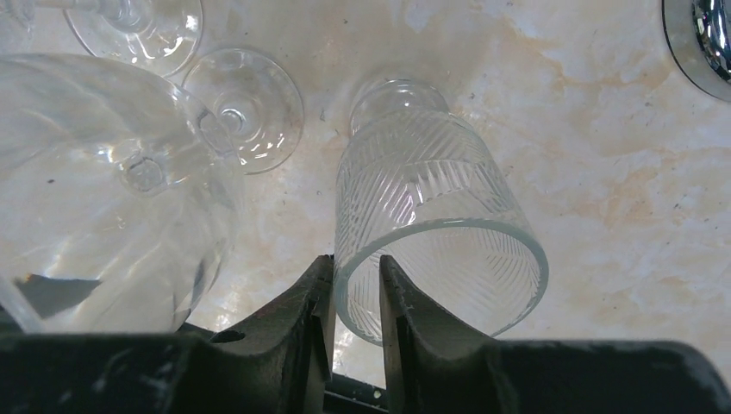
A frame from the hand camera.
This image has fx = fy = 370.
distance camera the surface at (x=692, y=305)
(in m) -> 0.265
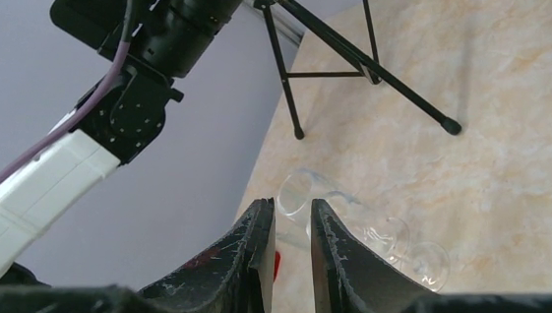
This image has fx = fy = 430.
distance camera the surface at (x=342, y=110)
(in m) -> 0.788
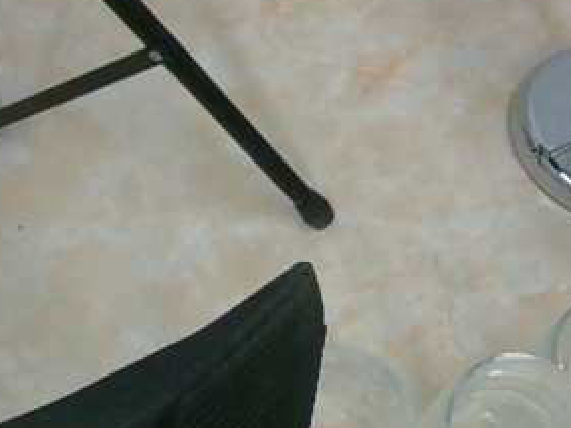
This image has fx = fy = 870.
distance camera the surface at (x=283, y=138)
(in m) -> 0.584
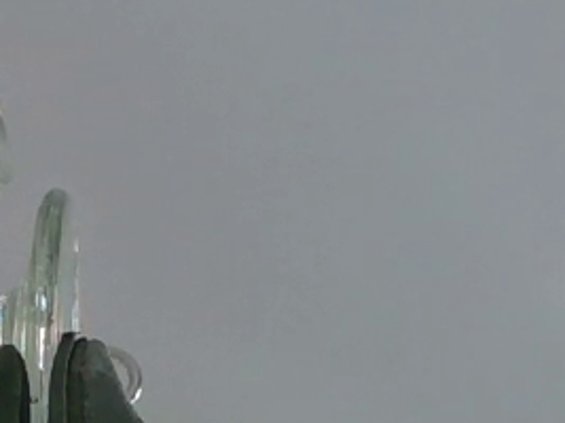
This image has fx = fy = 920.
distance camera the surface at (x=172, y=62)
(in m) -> 0.730
